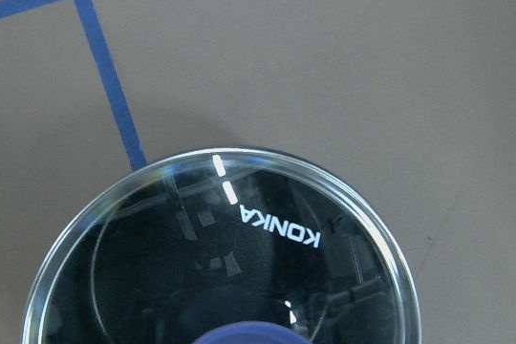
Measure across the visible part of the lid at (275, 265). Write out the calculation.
Physical size ≈ 17.1 cm
Opposite edges: (43, 265), (405, 265)
Apparent size = 405 − 43 = 362 px
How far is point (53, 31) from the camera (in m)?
0.264
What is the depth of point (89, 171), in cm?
27.1
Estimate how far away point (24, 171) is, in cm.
26.7
